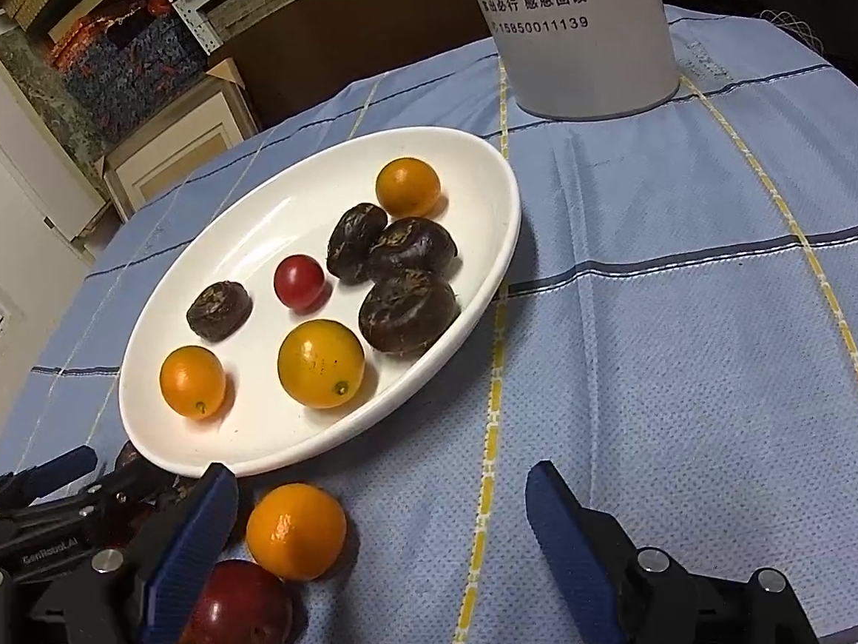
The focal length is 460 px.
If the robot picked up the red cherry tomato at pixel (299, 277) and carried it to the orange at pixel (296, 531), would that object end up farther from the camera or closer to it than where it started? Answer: closer
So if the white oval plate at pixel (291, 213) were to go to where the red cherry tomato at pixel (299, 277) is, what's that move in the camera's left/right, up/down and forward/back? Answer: 0.025 m to the right; 0.064 m down; 0.092 m back
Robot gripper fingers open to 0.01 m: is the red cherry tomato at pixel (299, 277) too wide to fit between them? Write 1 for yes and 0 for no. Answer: 1
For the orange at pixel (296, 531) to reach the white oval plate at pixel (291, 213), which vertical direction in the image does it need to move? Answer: up
